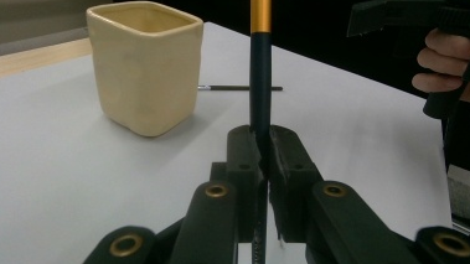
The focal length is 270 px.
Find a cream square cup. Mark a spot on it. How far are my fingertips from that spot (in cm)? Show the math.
Where the fingertips would meet: at (259, 147), depth ≈ 11.2 cm
Cream square cup: at (145, 35), depth ≈ 20.5 cm
Ahead = object depth - fingertip depth = 20.5 - 11.2 = 9.3 cm
Right of the fingertips ≈ -7.8 cm
Down from the fingertips ≈ -8.0 cm
Total distance = √(ahead² + right² + down²) = √(9.3² + (-7.8)² + (-8.0)²) = 14.5 cm
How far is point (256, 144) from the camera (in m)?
0.081
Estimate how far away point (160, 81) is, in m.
0.233
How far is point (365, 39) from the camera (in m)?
0.754
